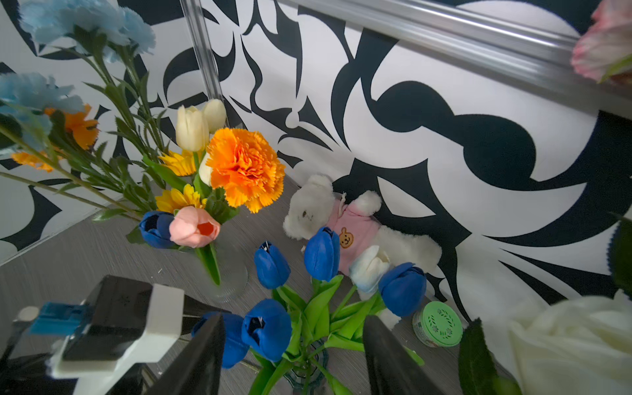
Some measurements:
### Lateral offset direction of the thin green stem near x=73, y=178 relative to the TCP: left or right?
left

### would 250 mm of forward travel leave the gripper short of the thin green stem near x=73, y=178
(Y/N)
N

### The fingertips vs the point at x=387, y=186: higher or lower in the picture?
lower

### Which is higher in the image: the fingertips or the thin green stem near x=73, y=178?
the thin green stem near x=73, y=178

